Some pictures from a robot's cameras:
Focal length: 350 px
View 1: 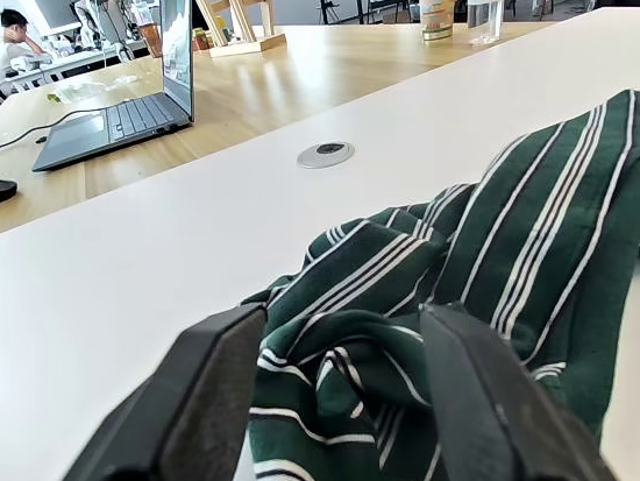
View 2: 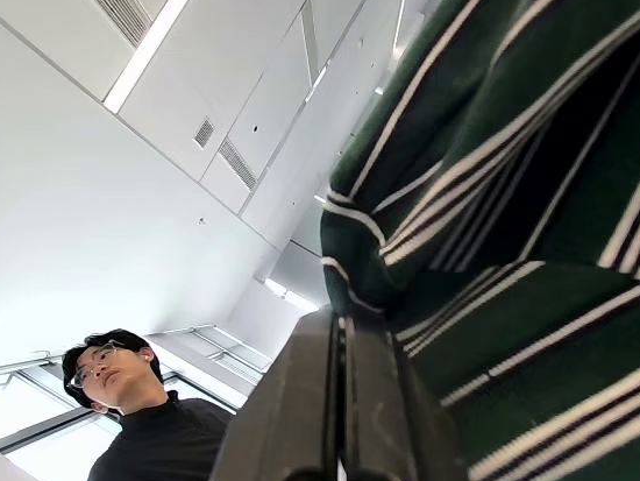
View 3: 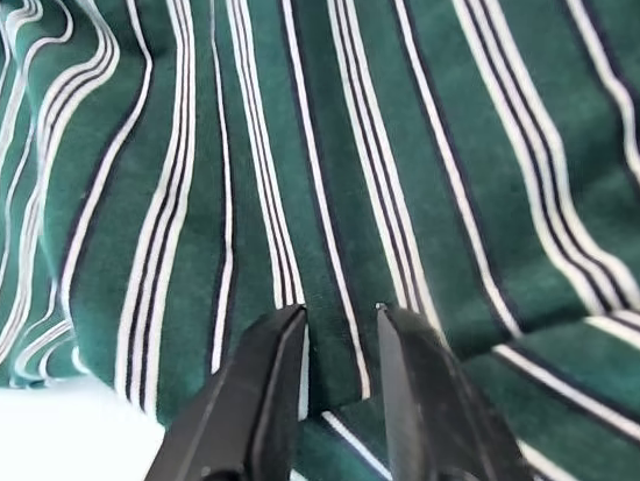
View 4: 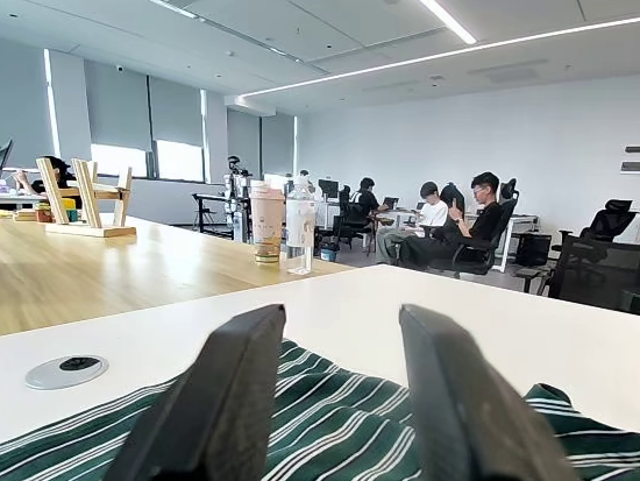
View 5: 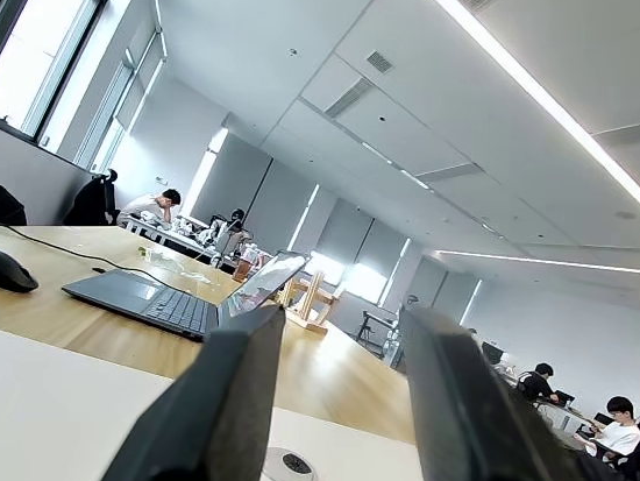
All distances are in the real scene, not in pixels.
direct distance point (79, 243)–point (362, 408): 0.721 m
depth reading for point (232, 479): 0.057 m
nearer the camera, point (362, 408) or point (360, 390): point (362, 408)
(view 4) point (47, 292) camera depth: 0.504 m
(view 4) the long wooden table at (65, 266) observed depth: 0.658 m
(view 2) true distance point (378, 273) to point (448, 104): 0.044 m
